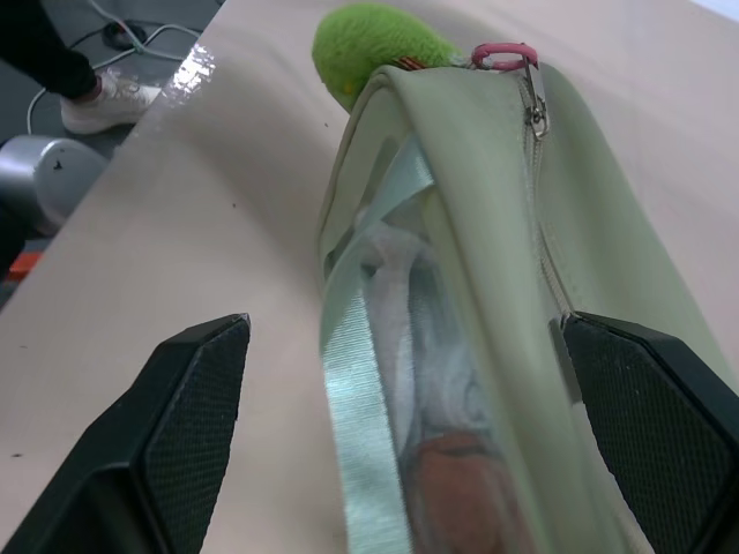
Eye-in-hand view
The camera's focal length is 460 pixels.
closest between the spot at column 493, row 224 and the spot at column 118, row 112: the spot at column 493, row 224
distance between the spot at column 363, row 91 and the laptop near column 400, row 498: laptop not visible
the keychain distance to camera: 158 millimetres
